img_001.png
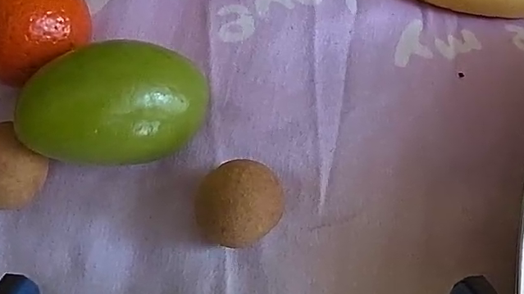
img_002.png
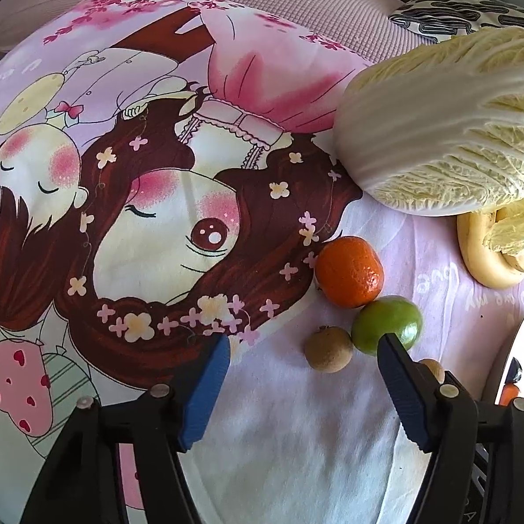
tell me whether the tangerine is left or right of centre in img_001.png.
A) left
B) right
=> A
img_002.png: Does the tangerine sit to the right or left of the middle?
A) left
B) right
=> B
